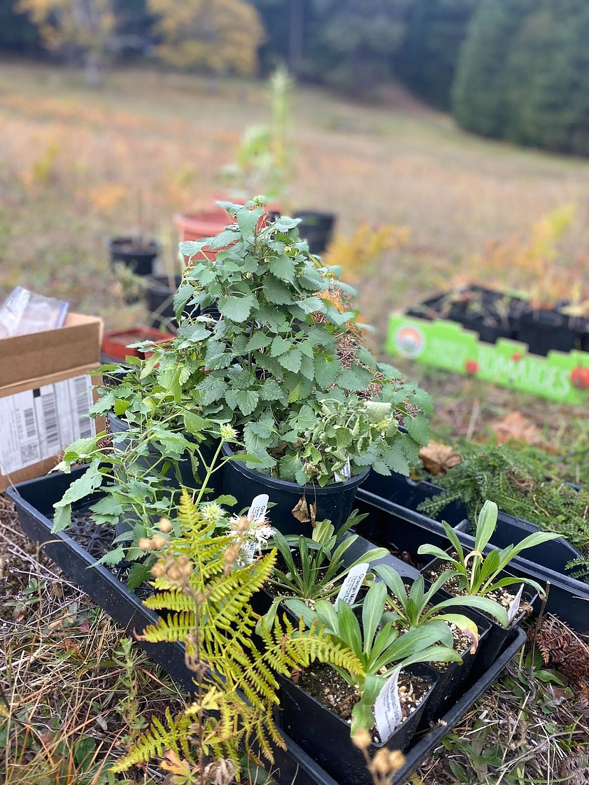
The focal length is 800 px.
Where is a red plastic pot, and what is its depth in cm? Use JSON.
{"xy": [206, 226], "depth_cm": 155.4}
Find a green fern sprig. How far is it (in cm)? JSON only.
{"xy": [224, 646], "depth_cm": 76.6}
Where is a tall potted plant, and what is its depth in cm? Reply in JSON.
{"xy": [292, 372], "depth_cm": 88.0}
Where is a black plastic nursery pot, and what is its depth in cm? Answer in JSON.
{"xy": [289, 496], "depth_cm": 84.2}
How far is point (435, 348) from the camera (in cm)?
192.6
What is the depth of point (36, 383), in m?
1.074
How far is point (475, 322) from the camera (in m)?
1.944
